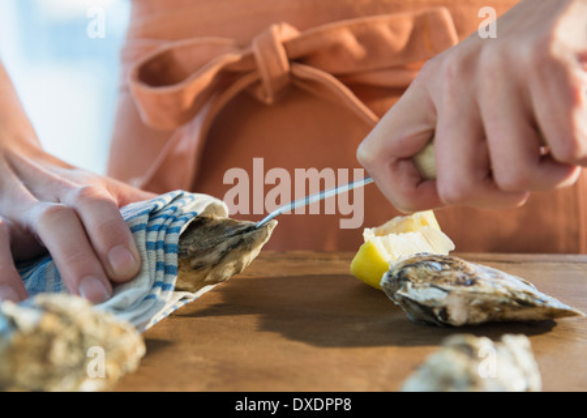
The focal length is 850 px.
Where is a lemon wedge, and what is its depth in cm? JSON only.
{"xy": [398, 244], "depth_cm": 48.0}
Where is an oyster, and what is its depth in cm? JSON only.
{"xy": [465, 293], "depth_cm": 38.5}
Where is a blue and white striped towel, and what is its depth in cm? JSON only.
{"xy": [154, 256], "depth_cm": 41.9}
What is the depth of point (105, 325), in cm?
32.7
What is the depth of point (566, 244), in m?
0.631
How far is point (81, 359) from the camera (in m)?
0.318
